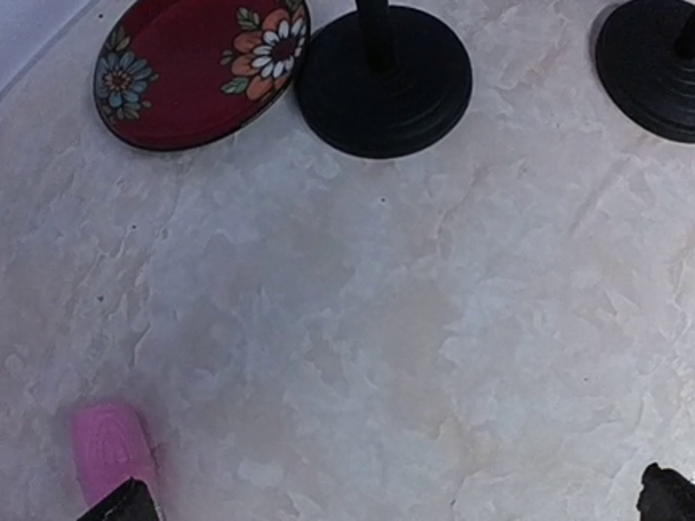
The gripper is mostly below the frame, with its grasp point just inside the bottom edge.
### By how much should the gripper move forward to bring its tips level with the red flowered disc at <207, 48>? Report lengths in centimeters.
32.3cm

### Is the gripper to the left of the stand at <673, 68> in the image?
yep

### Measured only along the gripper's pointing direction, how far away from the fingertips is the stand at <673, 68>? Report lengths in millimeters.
269mm

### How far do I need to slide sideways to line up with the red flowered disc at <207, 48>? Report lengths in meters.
left: 0.128m

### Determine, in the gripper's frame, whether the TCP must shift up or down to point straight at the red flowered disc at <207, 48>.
up

